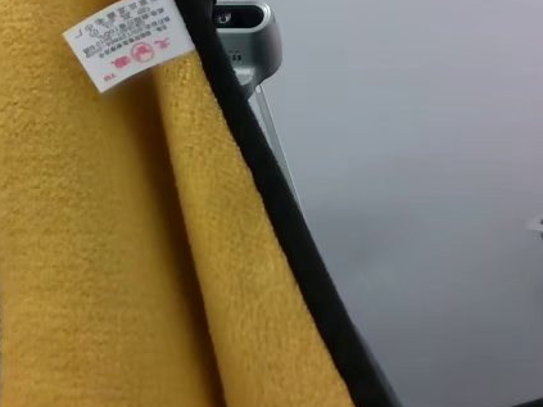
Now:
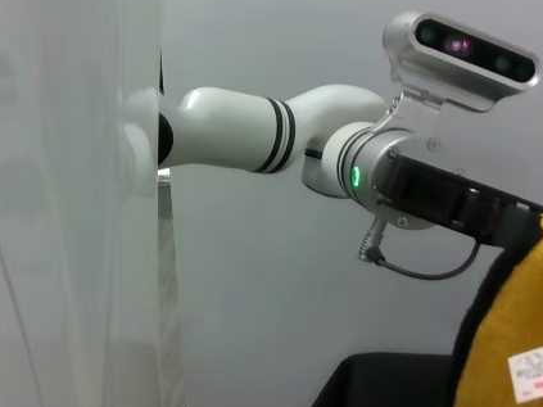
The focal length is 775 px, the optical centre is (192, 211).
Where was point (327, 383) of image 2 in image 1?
out of view
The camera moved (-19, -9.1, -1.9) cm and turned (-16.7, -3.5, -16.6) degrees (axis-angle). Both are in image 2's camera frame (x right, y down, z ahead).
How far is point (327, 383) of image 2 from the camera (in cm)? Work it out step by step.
In image 1: out of view, so can't triangulate
Depth: about 83.6 cm
